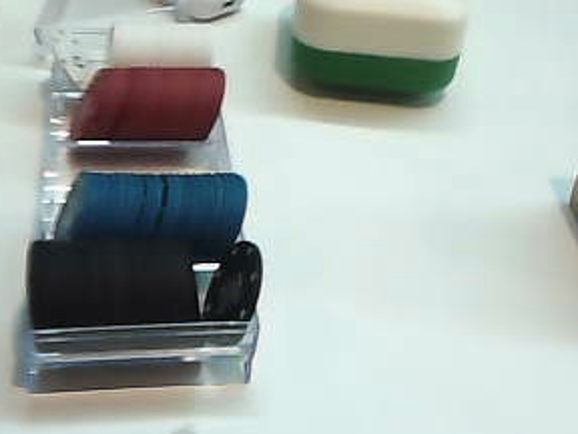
**Tell me which of the surface at <418, 358> and the surface at <235, 63> sits nearer to the lens. Answer in a sentence.**
Of the surface at <235, 63> and the surface at <418, 358>, the one nearer the lens is the surface at <418, 358>.

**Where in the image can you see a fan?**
No fan in view, so I can't say.

**For this image, determine the depth of the white-and-green case. Answer in a sentence.**
From the look of it, the white-and-green case is 42.6 centimeters from the camera.

